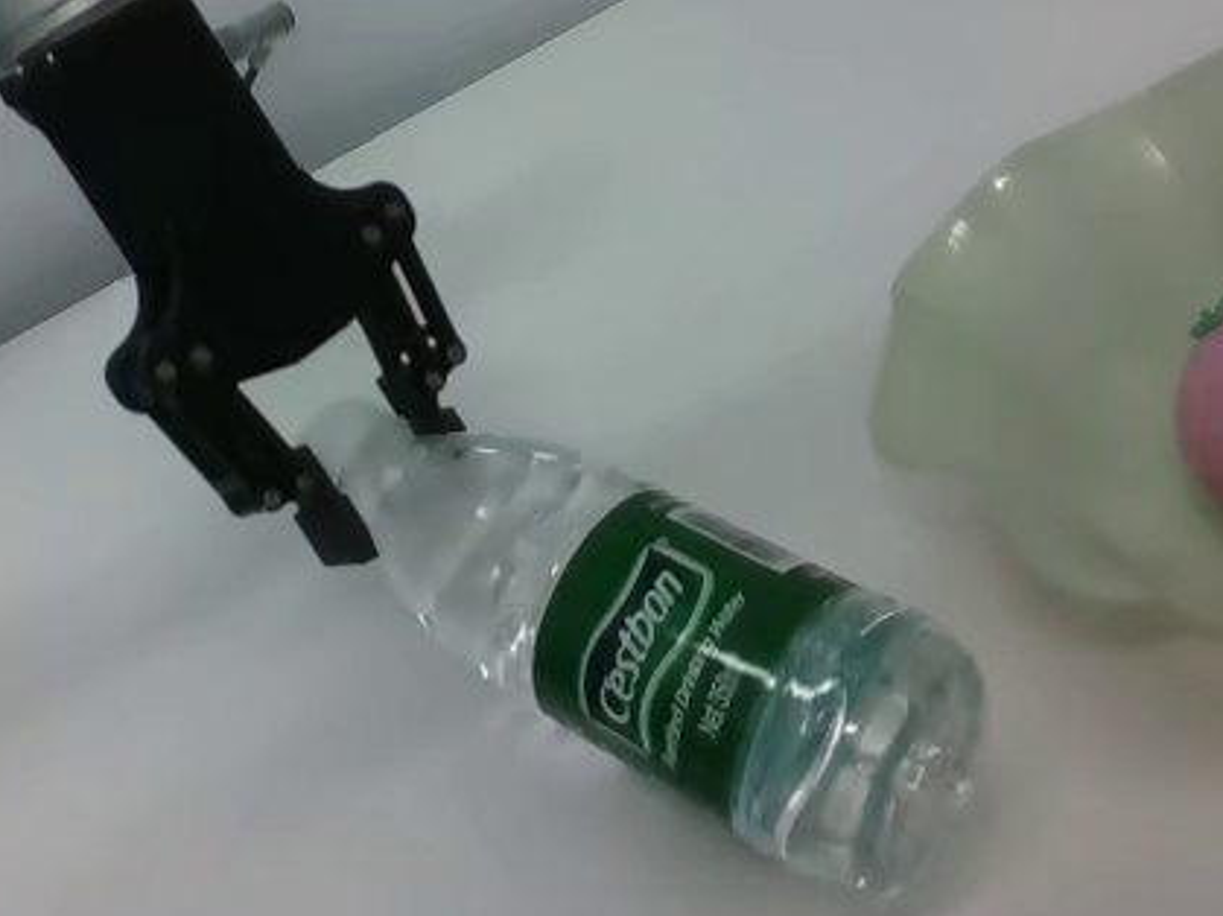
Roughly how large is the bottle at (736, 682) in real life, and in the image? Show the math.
Actual size ~ 18.1 cm
Opposite edges: (339, 484), (968, 798)
Size in pixels = sqrt((968 - 339)**2 + (798 - 484)**2) = 703 px
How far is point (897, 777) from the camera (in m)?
0.358
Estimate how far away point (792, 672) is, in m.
0.368
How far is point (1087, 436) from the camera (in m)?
0.456
